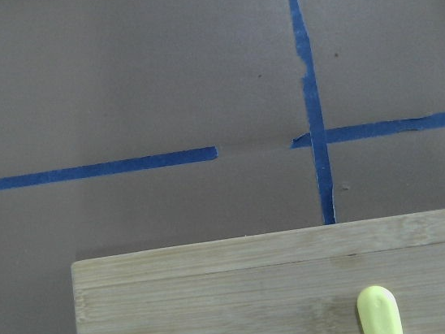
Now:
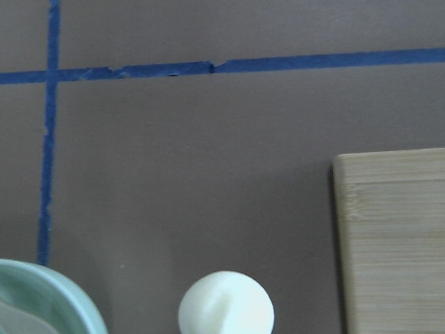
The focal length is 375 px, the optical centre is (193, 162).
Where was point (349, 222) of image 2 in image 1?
[79, 324]
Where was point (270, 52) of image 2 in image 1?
[31, 169]
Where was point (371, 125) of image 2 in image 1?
[109, 229]
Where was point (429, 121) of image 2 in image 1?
[154, 222]
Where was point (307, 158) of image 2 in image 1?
[61, 262]
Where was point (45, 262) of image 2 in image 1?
out of view
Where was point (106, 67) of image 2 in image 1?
out of view
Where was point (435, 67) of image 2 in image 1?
[157, 173]
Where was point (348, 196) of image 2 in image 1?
[77, 301]
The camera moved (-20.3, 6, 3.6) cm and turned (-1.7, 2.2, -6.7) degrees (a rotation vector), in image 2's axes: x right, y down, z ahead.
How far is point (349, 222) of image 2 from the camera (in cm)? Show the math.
Same point in image 1: (79, 324)
Lens distortion: small
Without the rotation = (79, 324) rotated by (1.7, -2.2, 6.7) degrees = (47, 298)
Disparity in x = 47 - 349 = -302 px
Pixels from centre = 47 - 193 = -146 px
Depth = (focal length * move right - pixels from centre * move ahead) / disparity = (375 * (-20.3) - (-146) * 3.6) / (-302) = (-7612.5 - (-525.6)) / (-302) = -7086.9 / (-302) = 23.5 cm
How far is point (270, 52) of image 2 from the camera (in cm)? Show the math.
Same point in image 1: (31, 169)
Lens distortion: small
Without the rotation = (31, 169) rotated by (1.7, -2.2, 6.7) degrees = (14, 138)
Disparity in x = 14 - 270 = -256 px
Pixels from centre = 14 - 193 = -179 px
Depth = (focal length * move right - pixels from centre * move ahead) / disparity = (375 * (-20.3) - (-179) * 3.6) / (-256) = (-7612.5 - (-644.4)) / (-256) = -6968.1 / (-256) = 27.2 cm
